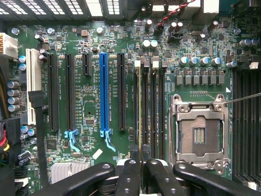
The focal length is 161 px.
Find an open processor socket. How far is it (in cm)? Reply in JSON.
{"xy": [199, 134], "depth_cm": 20.0}
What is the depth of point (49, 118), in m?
0.190
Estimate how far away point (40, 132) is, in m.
0.187
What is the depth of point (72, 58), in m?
0.190
